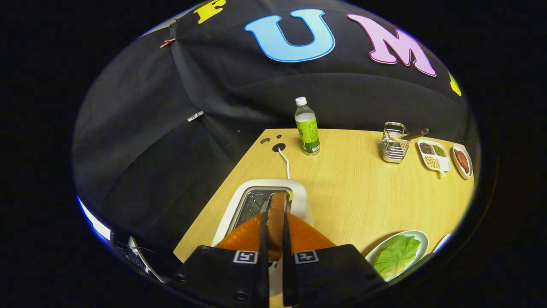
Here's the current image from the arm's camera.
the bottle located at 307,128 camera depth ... 402 millimetres
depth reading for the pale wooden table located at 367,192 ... 293 millimetres
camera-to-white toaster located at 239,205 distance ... 187 millimetres
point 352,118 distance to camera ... 501 millimetres
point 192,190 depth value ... 705 millimetres
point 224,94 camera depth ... 651 millimetres
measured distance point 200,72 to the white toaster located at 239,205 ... 831 millimetres
